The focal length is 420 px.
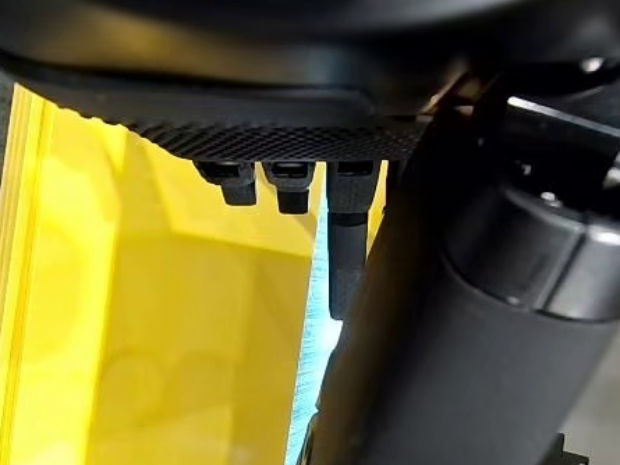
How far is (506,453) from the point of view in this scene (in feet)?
0.201

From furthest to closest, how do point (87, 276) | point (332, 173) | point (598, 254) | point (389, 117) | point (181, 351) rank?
point (181, 351), point (87, 276), point (332, 173), point (389, 117), point (598, 254)

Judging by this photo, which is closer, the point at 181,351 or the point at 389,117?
the point at 389,117

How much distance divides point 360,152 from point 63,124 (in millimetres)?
391

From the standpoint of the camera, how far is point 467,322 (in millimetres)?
54

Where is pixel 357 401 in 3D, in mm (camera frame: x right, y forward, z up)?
(8, 67, -27)

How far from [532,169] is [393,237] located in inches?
0.80

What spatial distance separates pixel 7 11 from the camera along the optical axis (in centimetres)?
5.0

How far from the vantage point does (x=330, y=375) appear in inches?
2.98

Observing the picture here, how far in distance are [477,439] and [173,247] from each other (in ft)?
1.528

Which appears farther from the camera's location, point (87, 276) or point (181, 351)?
point (181, 351)

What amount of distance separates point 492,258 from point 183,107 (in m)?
0.051

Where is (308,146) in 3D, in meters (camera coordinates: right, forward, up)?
(0.000, 0.085, 0.017)

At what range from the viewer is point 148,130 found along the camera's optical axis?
79 millimetres

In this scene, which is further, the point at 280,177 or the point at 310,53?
the point at 280,177

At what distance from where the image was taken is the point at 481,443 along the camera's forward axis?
0.061m

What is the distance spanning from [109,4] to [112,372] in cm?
47.6

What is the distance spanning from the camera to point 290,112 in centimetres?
6.8

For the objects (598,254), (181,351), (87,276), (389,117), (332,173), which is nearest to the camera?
(598,254)

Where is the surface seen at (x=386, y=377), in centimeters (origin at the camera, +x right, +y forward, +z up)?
(1.1, 6.2, -2.2)

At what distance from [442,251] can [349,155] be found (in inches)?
1.60

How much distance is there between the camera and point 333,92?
6.1cm

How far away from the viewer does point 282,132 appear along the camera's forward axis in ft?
0.260
